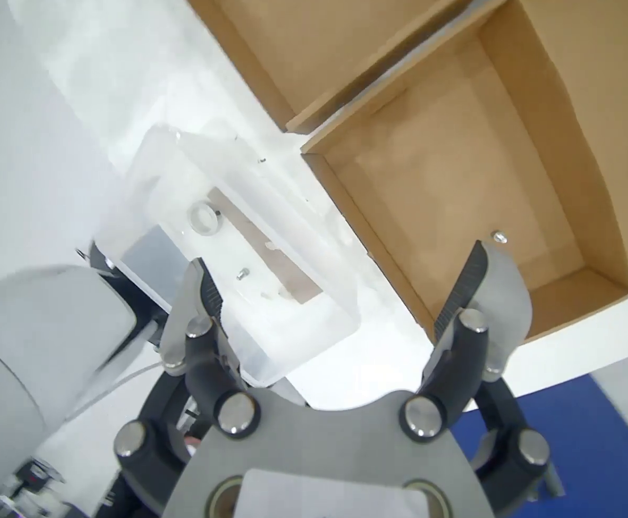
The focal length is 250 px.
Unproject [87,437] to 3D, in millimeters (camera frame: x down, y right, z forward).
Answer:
(1712, -2163, 2383)

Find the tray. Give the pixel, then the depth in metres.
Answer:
(166, 162), 0.307 metres

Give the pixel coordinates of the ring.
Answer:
[203, 217]

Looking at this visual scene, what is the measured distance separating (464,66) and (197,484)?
1.149 ft

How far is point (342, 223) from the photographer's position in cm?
33.7

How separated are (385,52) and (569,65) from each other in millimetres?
150

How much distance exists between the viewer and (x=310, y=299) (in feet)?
1.31

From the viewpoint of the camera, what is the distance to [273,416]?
62mm

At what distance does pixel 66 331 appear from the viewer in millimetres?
362

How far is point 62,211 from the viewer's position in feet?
4.46

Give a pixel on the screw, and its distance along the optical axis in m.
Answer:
(242, 276), 0.403 m

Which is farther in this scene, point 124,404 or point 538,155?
point 124,404

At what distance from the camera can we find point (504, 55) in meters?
0.21

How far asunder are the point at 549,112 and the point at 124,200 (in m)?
0.46

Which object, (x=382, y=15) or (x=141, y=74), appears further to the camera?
(x=141, y=74)

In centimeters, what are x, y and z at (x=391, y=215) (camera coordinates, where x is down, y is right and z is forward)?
(-5.5, 10.2, 31.1)

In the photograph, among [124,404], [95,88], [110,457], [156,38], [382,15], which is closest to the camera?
[382,15]

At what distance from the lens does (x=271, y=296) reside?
412 millimetres

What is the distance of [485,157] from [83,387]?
624 millimetres

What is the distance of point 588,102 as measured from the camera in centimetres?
17.7
